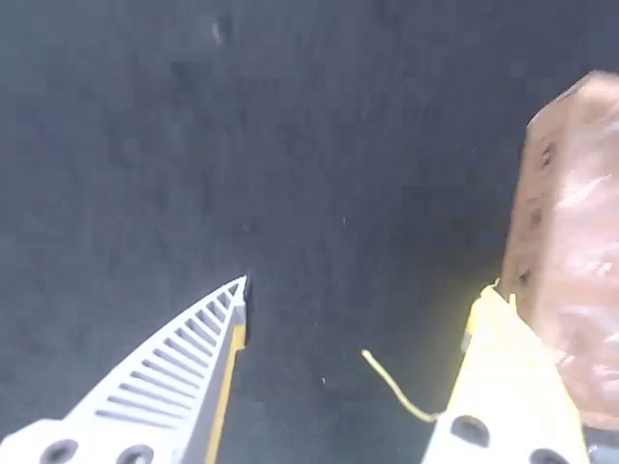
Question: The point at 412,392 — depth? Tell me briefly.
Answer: Estimated at 24.8 centimeters.

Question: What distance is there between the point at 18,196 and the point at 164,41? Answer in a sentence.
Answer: I get 13.3 centimeters.

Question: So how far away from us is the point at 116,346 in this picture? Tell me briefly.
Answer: Close to 26.2 centimeters.

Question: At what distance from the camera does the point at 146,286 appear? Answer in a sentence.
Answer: It's roughly 26.3 centimeters from the lens.

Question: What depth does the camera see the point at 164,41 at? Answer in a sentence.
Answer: Its depth is about 27.3 centimeters.

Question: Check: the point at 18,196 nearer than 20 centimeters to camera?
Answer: no

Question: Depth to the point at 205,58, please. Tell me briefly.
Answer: Close to 27.0 centimeters.

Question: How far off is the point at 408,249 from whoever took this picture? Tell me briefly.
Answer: Somewhere near 25.4 centimeters.

